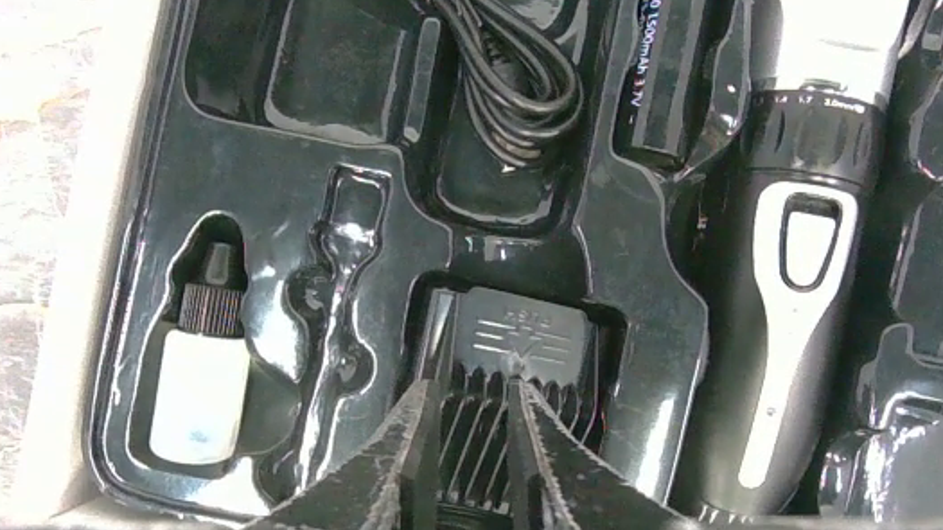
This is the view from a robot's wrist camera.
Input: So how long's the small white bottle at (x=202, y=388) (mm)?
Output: 54mm
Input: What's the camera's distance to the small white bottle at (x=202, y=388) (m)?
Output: 0.169m
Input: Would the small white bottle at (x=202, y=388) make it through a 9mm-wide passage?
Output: no
